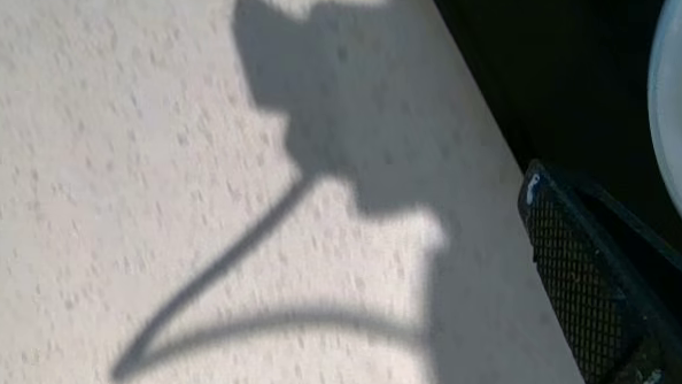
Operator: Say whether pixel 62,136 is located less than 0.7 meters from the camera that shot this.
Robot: Yes.
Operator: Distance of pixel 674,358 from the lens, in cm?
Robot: From where the picture was taken, pixel 674,358 is about 9.4 centimeters away.
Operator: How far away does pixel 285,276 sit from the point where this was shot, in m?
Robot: The camera is separated from pixel 285,276 by 0.294 meters.
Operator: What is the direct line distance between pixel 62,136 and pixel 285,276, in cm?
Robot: Taking depth into account, pixel 62,136 and pixel 285,276 are 11.6 centimeters apart.
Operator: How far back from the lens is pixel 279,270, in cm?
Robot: The range from the camera to pixel 279,270 is 29.4 centimeters.
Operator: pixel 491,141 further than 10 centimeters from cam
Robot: Yes.
